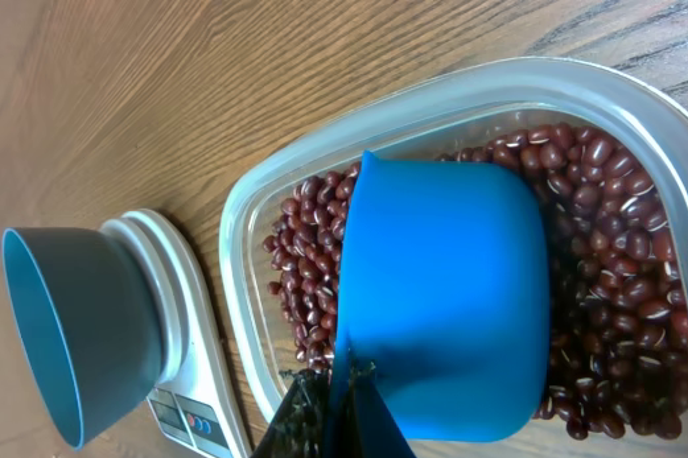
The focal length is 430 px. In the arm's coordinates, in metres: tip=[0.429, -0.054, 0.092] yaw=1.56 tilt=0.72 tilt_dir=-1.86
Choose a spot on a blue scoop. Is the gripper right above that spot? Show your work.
Blue scoop: at (444, 309)
Going straight down, the gripper lands at: (375, 371)
Offset right in the picture: about 0.012 m
Offset up in the picture: about 0.016 m
Picture right, in the arm's axes = (cos(yaw), sin(yaw)) = (cos(1.56), sin(1.56)) = (0.011, 1.000)
Picture up, in the arm's axes = (-sin(yaw), cos(yaw)) = (-1.000, 0.011)
Move = offset right * picture right + offset up * picture up = 0.012 * (0.011, 1.000) + 0.016 * (-1.000, 0.011) = (-0.016, 0.012) m
Target = tip + move = (0.429, -0.054) + (-0.016, 0.012) = (0.413, -0.042) m
Length of the move = sqrt((-0.016)^2 + 0.012^2) = 0.02000 m
Lined up (within 0.02 m)? 0.02000 >= 0.02, so no
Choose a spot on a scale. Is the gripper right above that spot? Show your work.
Scale: at (192, 397)
Going straight down, the gripper lands at: (375, 371)
Offset right in the picture: about -0.238 m
Offset up in the picture: about -0.157 m
Picture right, in the arm's axes = (cos(yaw), sin(yaw)) = (cos(1.56), sin(1.56)) = (0.011, 1.000)
Picture up, in the arm's axes = (-sin(yaw), cos(yaw)) = (-1.000, 0.011)
Move = offset right * picture right + offset up * picture up = -0.238 * (0.011, 1.000) + (-0.157) * (-1.000, 0.011) = (0.154, -0.240) m
Target = tip + move = (0.429, -0.054) + (0.154, -0.240) = (0.583, -0.294) m
Length of the move = sqrt(0.154^2 + (-0.240)^2) = 0.285 m
Lined up (within 0.02 m)? 0.285 >= 0.02, so no
